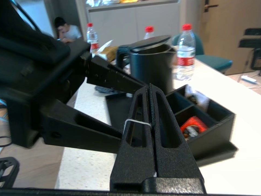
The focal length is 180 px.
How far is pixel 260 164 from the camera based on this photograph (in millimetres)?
326

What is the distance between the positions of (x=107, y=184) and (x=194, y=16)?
2.542m

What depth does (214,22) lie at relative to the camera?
239.4cm

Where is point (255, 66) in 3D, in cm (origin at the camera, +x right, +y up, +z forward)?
(77.7, 19.2, 107.2)

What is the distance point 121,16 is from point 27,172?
6.184 ft

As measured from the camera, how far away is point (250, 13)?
2387 mm

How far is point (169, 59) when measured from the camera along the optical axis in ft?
1.569

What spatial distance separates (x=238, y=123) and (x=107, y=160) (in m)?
0.336

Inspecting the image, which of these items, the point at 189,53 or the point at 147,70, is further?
the point at 189,53

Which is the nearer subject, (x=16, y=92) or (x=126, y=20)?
(x=16, y=92)

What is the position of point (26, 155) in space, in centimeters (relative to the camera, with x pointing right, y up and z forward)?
(-96.4, -53.4, 163.8)

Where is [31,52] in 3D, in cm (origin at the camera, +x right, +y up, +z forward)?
(-7.9, 3.6, 14.1)

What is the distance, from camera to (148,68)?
467 millimetres

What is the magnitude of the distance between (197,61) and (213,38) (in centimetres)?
189.5

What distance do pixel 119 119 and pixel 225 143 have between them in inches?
11.10

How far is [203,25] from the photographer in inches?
94.35

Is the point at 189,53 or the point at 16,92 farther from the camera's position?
the point at 189,53

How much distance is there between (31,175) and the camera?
1.419 metres

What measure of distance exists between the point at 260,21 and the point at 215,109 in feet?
9.575

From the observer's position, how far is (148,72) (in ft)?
1.543

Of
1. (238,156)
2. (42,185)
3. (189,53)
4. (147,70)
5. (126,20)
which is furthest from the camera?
(126,20)

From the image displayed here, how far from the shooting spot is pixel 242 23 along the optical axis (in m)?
2.434

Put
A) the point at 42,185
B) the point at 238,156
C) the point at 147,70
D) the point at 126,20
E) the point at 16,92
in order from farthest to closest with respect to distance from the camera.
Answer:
the point at 126,20 > the point at 42,185 > the point at 147,70 > the point at 238,156 > the point at 16,92
